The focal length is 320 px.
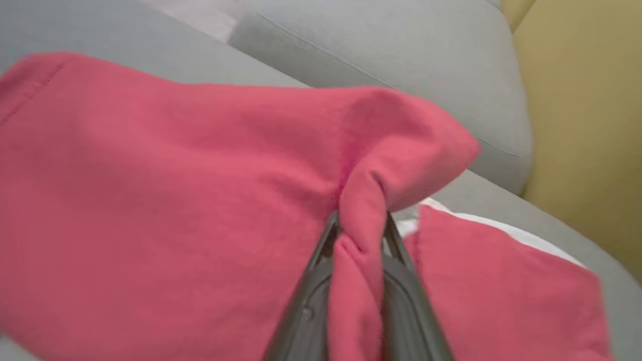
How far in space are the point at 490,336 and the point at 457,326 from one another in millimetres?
21

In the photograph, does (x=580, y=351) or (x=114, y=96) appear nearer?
(x=114, y=96)

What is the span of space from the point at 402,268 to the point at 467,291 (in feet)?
0.38

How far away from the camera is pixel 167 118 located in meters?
0.13

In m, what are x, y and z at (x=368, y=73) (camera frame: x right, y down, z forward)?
(0.074, -0.165, 0.487)

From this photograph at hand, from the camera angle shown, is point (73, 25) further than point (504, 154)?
No

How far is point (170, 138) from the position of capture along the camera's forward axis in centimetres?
12.6

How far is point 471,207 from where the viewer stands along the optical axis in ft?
0.93

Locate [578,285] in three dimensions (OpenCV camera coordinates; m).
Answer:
(0.174, 0.071, 0.190)

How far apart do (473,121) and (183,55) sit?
0.41m

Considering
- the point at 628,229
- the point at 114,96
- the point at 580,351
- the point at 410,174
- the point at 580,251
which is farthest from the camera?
the point at 628,229

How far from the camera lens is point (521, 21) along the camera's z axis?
3.838 ft

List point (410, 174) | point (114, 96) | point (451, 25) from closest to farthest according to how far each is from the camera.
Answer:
point (410, 174) → point (114, 96) → point (451, 25)

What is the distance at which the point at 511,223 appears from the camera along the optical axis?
295mm

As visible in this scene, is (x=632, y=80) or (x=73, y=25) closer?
(x=73, y=25)

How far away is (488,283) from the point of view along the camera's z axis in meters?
0.17

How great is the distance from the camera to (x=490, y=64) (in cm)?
64.1

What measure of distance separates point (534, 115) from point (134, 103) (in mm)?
741

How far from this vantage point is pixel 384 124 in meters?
0.10

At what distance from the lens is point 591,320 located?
180 millimetres

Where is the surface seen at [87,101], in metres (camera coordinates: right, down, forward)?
(-0.097, -0.033, 0.141)

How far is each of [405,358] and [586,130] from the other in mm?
581

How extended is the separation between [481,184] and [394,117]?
0.28 m
